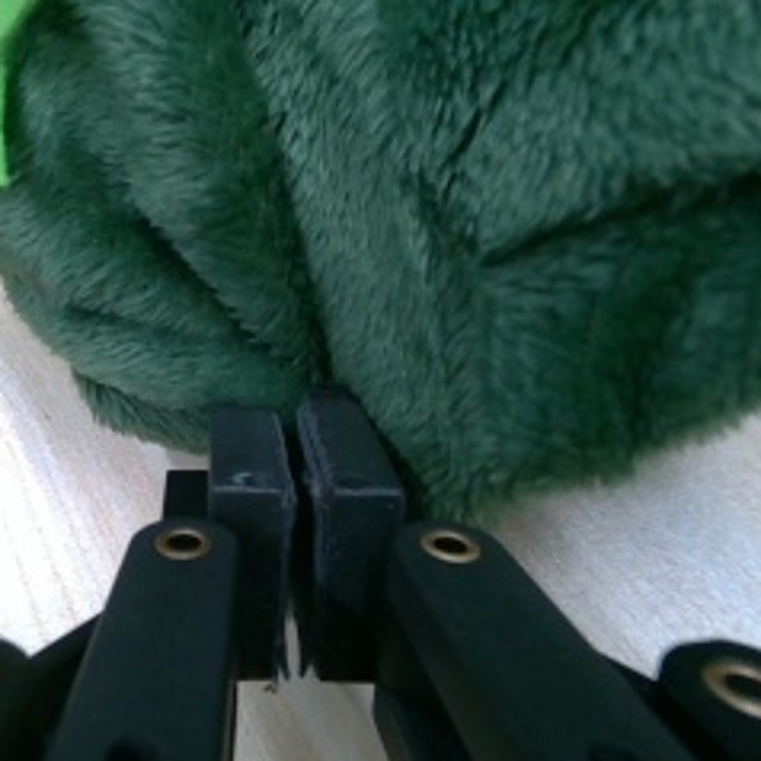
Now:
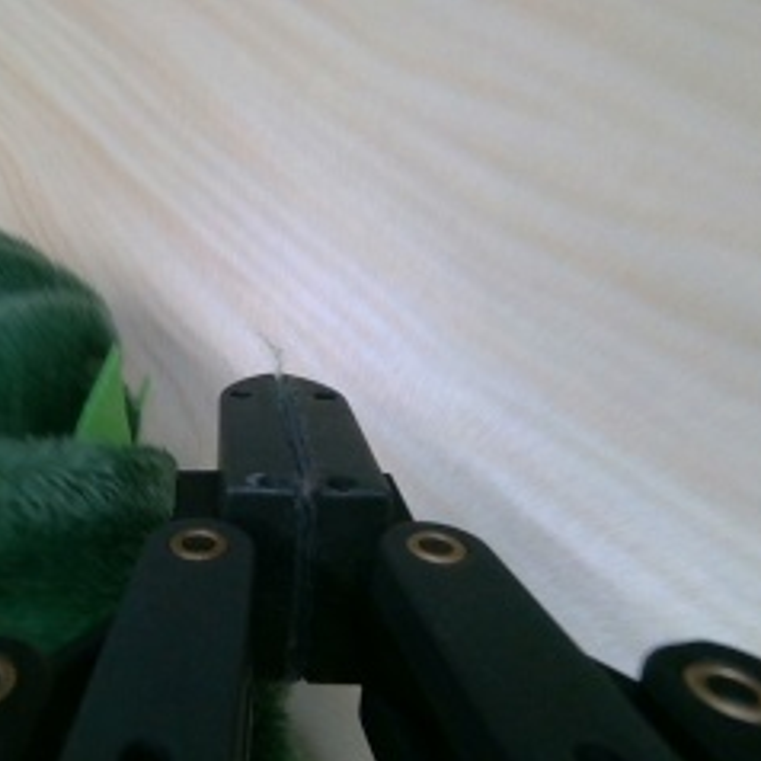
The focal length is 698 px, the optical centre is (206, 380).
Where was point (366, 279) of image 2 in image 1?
out of view
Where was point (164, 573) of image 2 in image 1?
on the gripper
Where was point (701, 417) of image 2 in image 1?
out of view
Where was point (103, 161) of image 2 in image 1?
out of view
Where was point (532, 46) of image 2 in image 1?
out of view
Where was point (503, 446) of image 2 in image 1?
out of view
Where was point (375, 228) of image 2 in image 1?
out of view
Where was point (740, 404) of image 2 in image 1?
out of view
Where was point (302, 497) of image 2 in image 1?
on the gripper
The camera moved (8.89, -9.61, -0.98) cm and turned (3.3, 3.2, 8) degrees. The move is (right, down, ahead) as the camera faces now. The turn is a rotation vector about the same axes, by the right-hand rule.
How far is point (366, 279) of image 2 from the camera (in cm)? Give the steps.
Match in image 1: out of view, so can't triangulate
Depth ≈ 16.3 cm
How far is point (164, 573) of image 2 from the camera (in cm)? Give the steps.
Match in image 1: it moves with the camera, so can't triangulate
Depth ≈ 6.5 cm
